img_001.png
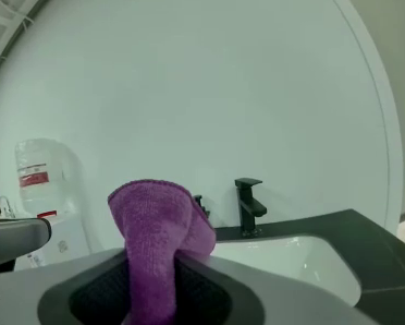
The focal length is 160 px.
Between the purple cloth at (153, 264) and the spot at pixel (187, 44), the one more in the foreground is the purple cloth at (153, 264).
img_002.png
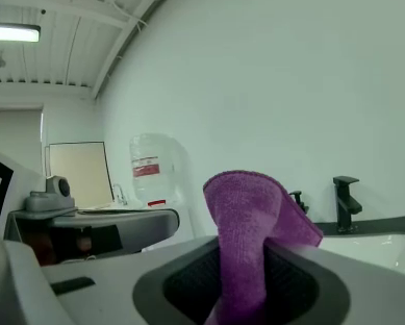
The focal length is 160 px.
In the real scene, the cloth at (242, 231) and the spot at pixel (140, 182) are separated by 1001 mm, point to point.
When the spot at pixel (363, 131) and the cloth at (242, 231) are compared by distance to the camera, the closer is the cloth at (242, 231).
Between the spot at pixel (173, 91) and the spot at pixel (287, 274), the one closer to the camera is the spot at pixel (287, 274).
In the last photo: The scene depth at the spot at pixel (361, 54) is 310 mm.
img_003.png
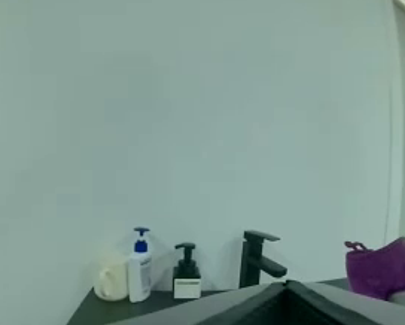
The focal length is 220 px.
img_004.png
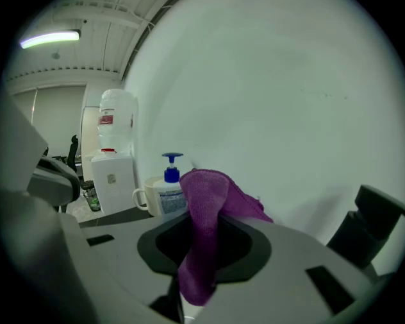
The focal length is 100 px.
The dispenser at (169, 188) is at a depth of 171 mm.
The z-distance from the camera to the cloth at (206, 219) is 82 mm.
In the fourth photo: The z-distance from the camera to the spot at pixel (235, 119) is 139 mm.
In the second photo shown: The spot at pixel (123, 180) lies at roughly 1998 mm from the camera.
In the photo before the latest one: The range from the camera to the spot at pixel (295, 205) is 681 mm.
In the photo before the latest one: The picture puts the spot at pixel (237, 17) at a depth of 701 mm.
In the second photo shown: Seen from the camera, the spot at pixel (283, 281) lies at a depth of 62 mm.
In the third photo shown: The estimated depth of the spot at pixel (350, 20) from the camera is 777 mm.
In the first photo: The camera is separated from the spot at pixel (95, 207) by 746 mm.
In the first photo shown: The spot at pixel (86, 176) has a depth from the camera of 739 mm.
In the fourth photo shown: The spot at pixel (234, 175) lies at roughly 151 mm from the camera.
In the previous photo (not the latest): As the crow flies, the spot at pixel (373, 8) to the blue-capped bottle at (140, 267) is 1497 mm.
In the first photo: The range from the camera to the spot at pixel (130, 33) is 643 mm.
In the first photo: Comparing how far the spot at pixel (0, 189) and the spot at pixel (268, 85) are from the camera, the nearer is the spot at pixel (268, 85).
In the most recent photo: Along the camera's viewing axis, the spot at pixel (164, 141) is 291 mm out.
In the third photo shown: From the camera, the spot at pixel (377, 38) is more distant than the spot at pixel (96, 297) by 226 mm.
